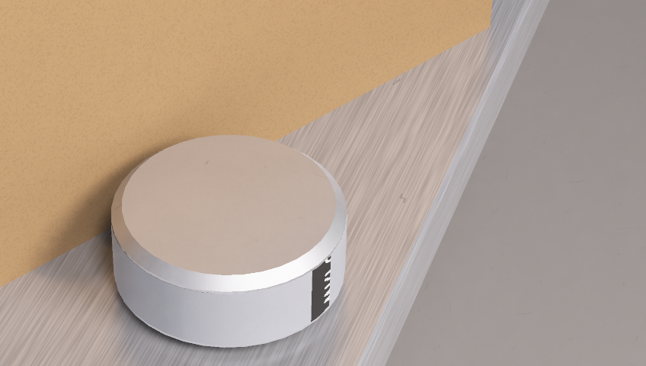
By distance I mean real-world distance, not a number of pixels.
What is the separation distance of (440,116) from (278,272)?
150 millimetres

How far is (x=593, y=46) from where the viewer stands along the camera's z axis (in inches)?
84.49

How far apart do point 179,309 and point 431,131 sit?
15.8cm

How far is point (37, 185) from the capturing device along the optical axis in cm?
75.9

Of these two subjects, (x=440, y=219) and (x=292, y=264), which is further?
(x=440, y=219)

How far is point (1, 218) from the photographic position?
2.478 ft

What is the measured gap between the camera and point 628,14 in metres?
2.19

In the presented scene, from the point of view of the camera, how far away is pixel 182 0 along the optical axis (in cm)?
76.1

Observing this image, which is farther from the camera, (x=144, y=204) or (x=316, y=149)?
(x=316, y=149)

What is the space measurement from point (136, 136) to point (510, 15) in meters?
0.20

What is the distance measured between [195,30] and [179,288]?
0.10 metres

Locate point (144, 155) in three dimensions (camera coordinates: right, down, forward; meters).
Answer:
(-0.067, -0.010, 0.791)

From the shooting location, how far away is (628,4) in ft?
7.23

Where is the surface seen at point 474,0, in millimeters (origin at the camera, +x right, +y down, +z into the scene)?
(64, -76, 886)

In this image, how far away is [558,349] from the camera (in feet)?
5.95

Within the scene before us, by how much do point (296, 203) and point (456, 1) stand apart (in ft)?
0.52

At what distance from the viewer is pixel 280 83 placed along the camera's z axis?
32.48 inches

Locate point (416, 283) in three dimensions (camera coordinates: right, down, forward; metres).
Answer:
(0.036, 0.038, 0.810)

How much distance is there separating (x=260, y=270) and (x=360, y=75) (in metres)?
0.15

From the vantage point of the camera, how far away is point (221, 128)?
0.81m
